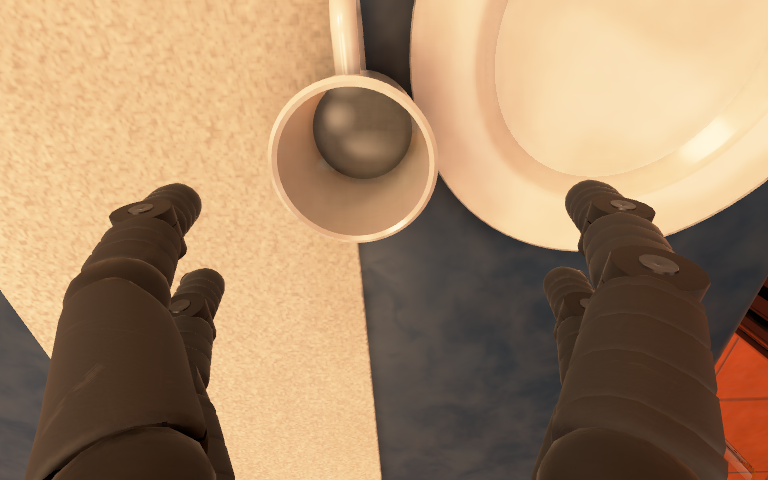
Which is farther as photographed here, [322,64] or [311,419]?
[311,419]

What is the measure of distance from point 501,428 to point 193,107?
0.422m

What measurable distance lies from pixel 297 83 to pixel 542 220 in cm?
18.5

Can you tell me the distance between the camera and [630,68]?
208mm

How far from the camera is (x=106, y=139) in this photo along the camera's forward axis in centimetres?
22.7

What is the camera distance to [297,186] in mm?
177

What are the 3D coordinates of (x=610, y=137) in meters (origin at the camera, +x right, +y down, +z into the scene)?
(0.149, -0.067, 0.228)

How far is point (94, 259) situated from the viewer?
0.259 ft

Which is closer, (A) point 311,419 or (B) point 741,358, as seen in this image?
(A) point 311,419

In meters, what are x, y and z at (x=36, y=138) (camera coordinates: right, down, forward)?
(-0.227, -0.066, 0.227)

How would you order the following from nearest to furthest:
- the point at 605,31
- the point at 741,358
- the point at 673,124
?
the point at 605,31 → the point at 673,124 → the point at 741,358

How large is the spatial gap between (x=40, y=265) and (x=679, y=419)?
0.385 m

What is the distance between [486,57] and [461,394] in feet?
1.018

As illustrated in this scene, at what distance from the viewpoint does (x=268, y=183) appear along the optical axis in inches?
9.53

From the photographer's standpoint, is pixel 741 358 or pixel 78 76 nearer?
pixel 78 76

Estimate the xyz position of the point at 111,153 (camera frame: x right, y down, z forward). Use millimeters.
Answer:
(-182, -58, 232)

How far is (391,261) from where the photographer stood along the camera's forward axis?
11.03 inches

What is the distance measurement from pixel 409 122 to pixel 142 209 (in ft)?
0.534

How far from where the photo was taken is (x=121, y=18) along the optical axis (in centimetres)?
19.5

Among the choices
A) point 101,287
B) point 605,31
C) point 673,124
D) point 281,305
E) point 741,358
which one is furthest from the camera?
point 741,358

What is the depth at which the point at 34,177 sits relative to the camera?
23.9cm

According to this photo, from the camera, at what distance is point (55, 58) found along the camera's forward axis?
20.4 centimetres

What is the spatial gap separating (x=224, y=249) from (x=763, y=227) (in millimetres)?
414
